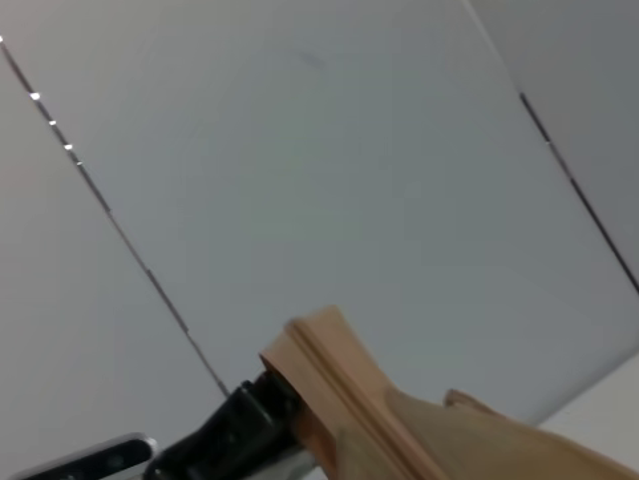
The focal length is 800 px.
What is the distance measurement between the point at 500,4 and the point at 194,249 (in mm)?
398

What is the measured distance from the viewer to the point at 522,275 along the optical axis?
848 mm

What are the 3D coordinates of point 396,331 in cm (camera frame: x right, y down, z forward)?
(7.9, 9.4, 82.0)

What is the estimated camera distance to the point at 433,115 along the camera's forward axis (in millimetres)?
820

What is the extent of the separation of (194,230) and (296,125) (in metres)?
0.143

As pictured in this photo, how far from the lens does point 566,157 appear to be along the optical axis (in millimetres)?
854

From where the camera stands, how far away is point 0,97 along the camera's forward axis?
732mm

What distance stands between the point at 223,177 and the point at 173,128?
0.066 m

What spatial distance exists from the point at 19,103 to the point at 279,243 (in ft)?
0.883

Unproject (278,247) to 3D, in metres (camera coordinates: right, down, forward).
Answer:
(-0.040, 0.008, 0.791)

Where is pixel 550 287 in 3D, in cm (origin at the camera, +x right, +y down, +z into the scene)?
(24.7, 5.1, 85.5)

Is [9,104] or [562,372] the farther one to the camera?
[562,372]

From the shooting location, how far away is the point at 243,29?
0.776 metres

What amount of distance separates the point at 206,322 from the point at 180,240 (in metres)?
0.083

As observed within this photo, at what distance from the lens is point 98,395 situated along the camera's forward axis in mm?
760

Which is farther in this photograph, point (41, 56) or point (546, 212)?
point (546, 212)

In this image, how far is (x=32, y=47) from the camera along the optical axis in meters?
0.736

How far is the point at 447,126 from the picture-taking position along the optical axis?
0.824 meters

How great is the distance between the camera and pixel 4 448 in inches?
29.27

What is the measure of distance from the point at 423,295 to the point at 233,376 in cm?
20.8

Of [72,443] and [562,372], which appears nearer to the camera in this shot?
[72,443]
